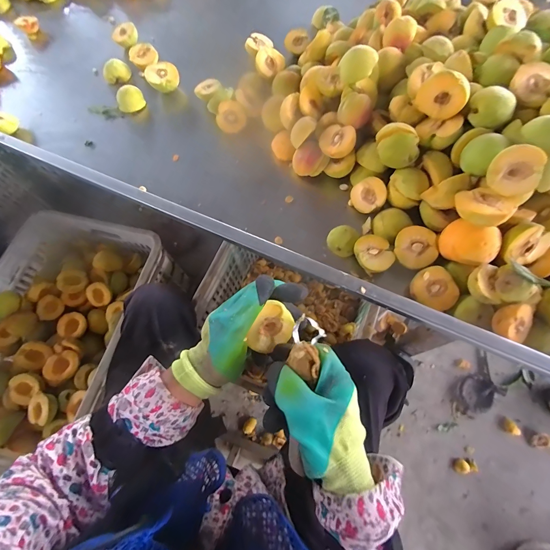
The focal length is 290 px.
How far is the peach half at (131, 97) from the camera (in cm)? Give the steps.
Edge pixels: (116, 99), (145, 99)
Real size ≈ 6.5 cm
Size in pixels = 145 - 116 = 29 px
Depth = focal length × real size / size in pixels = 290 × 6.5 / 29 = 65.0 cm
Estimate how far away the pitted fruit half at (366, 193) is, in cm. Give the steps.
Edge pixels: (349, 194), (387, 194)
Real size ≈ 6.6 cm
Size in pixels = 387 - 349 = 38 px
Depth = focal length × real size / size in pixels = 290 × 6.6 / 38 = 50.4 cm
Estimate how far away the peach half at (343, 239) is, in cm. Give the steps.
Edge pixels: (347, 225), (336, 255)
Real size ≈ 5.3 cm
Size in pixels = √((347 - 336)² + (255 - 225)²) = 32 px
Depth = focal length × real size / size in pixels = 290 × 5.3 / 32 = 48.0 cm
